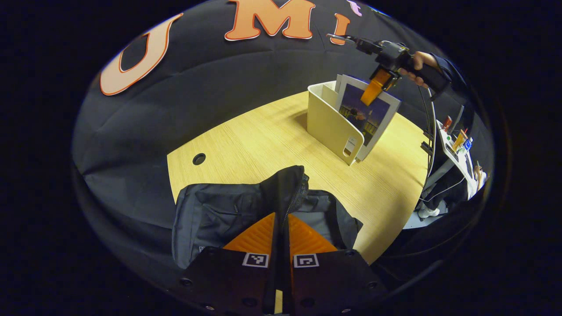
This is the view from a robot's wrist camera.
(1) Taking depth into account, what's the distance between the spot at pixel (288, 253) and the spot at pixel (161, 148) (metres)?
Solution: 0.654 meters.
(2) Say the depth of the spot at pixel (268, 242). In metres, please.
Solution: 0.085 meters.
(3) Distance from camera to the spot at pixel (340, 159): does it exceed 0.6 meters?
Solution: Nope.
(4) Estimate how far from the lens the spot at pixel (169, 137) is. In metres, please.
Solution: 0.442 meters.
(5) What is the range offset of the spot at pixel (311, 86) behind the spot at pixel (288, 253) (metres)?
Solution: 0.321 meters.
(6) Compare the spot at pixel (161, 148) with the spot at pixel (355, 98): which one is closer to the camera?
Solution: The spot at pixel (355, 98).
